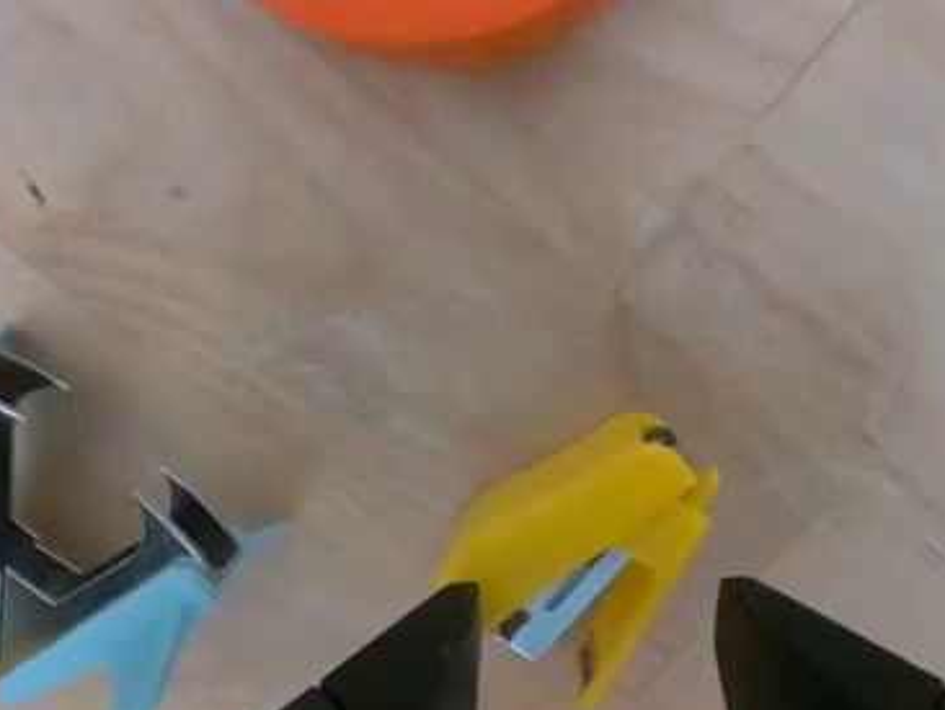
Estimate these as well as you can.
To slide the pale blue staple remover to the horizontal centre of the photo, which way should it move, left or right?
right
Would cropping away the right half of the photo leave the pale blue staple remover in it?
yes
